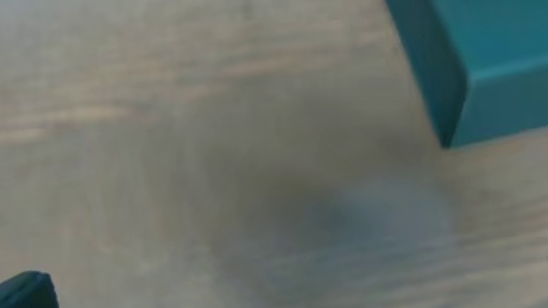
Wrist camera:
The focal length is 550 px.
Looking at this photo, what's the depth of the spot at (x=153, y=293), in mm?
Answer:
approximately 334 mm
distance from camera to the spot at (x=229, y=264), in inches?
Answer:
approximately 13.2 in
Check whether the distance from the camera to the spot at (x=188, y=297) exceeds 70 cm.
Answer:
no
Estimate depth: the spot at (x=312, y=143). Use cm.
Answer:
approximately 36.8 cm
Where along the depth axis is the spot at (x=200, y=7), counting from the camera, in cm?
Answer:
approximately 43.4 cm
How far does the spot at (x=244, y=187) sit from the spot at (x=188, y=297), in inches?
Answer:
approximately 2.9 in
